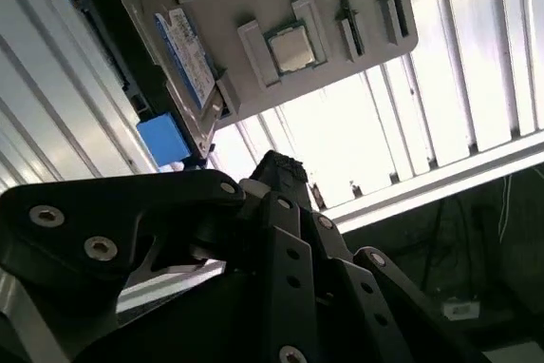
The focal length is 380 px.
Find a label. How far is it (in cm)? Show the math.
Pixel: (178, 35)
Edges: (169, 15), (208, 95)
Apparent size = sqrt((208 - 169)^2 + (95 - 15)^2) = 89 px
Real size ≈ 5.6 cm
Depth = focal length * real size / apparent size = 380 * 5.6 / 89 = 23.9 cm
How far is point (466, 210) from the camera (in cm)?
134.6
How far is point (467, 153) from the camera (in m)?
0.372
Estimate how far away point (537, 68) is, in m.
0.332
